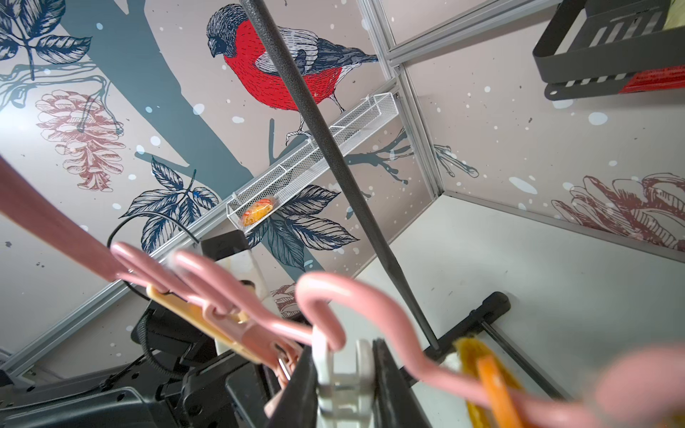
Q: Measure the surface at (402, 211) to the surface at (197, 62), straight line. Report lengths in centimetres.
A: Roughly 66.3 centimetres
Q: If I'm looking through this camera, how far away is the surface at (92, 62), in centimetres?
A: Roughly 42.4 centimetres
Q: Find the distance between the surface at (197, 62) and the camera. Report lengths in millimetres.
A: Roughly 488 millimetres
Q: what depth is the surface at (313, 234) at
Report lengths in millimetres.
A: Roughly 699 millimetres
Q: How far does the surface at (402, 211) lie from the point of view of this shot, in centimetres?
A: Roughly 81.9 centimetres
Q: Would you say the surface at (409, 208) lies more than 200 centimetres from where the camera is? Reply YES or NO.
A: NO
